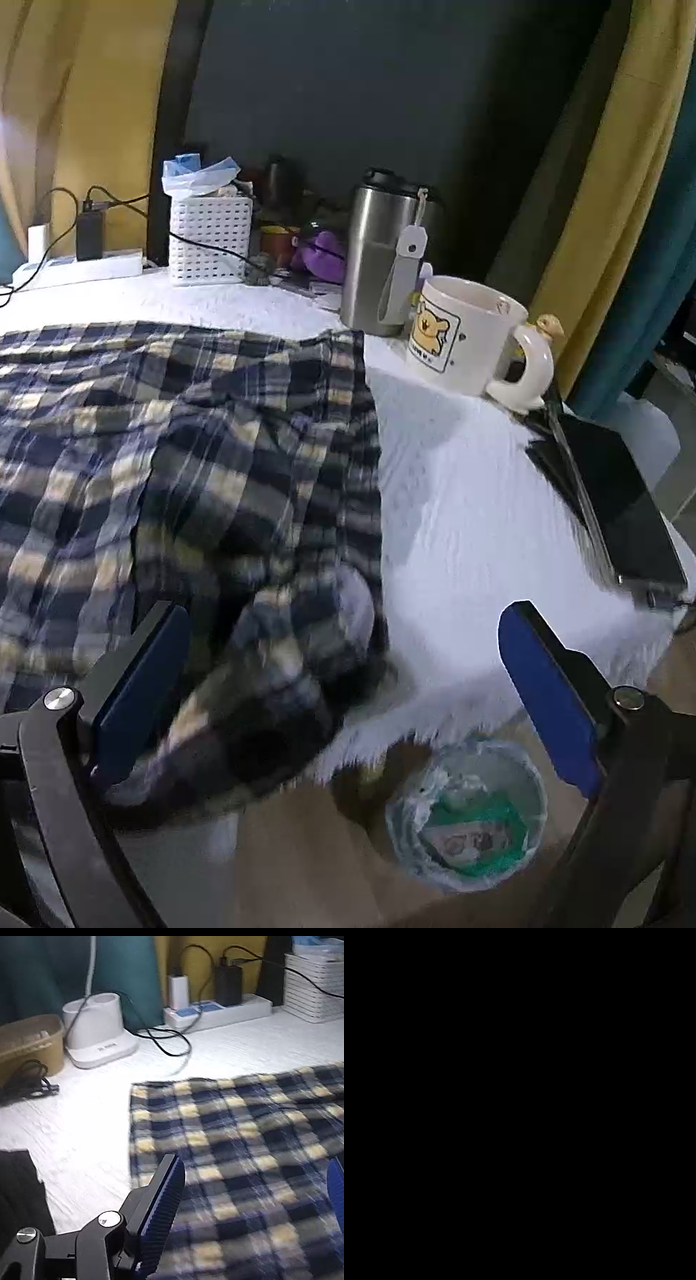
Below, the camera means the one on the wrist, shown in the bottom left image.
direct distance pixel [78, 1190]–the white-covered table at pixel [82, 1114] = 0.104 m
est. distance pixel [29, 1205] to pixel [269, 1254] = 0.193 m
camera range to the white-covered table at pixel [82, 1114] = 0.327 m
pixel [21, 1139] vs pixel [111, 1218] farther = Pixel [21, 1139]
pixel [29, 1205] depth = 0.227 m
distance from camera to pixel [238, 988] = 0.471 m
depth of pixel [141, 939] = 0.371 m
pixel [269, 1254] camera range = 0.163 m
